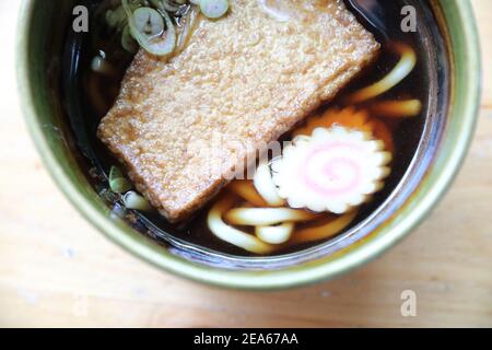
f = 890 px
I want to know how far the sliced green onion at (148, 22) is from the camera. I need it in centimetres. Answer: 31.2 cm
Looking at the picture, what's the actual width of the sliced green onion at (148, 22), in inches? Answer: 0.5 in
